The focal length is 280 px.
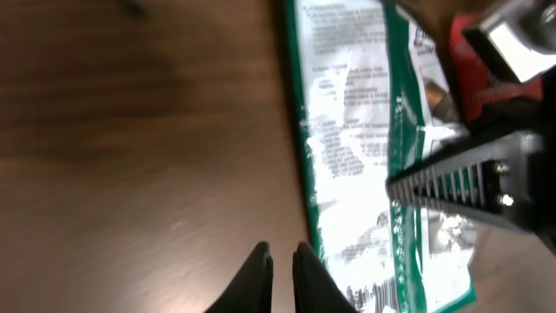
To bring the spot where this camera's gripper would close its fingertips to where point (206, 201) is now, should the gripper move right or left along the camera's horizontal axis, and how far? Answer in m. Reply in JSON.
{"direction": "left", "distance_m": 0.047}

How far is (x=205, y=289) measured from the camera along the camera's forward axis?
0.181 metres

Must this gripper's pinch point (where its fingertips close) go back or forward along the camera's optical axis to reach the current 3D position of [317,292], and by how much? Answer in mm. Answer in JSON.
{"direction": "back", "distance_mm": 34}

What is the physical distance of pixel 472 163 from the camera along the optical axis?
6.38 inches

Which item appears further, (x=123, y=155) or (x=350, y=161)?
(x=350, y=161)

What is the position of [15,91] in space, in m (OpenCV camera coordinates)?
(-0.139, -0.034, 0.147)

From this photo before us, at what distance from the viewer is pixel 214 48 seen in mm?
186

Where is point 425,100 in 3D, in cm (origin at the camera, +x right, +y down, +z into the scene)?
(10.8, -4.2, 21.0)

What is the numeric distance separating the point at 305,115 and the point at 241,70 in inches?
2.09

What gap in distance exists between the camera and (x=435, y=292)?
241 mm

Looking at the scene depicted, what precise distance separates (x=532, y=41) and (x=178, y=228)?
219mm

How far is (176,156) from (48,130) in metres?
0.068

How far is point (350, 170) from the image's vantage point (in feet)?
0.668

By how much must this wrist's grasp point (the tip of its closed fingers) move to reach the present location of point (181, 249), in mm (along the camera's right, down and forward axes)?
(-61, 24, 81)

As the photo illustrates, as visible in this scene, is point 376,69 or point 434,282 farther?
point 434,282

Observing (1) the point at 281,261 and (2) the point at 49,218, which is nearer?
(2) the point at 49,218

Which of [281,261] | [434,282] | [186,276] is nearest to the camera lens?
[186,276]

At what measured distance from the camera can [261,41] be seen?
19.9 cm

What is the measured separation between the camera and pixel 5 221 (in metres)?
0.144

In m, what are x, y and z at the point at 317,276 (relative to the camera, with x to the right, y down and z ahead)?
(0.009, 0.029, 0.068)

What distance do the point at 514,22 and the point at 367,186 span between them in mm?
124

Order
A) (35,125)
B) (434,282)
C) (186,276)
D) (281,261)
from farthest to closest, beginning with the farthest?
(434,282) > (281,261) > (186,276) > (35,125)

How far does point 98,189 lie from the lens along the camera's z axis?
16.0 cm

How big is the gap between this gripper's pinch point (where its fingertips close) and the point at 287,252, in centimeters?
11.3

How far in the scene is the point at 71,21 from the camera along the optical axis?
0.513ft

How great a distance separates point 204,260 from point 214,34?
5.82 inches

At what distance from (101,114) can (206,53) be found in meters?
0.073
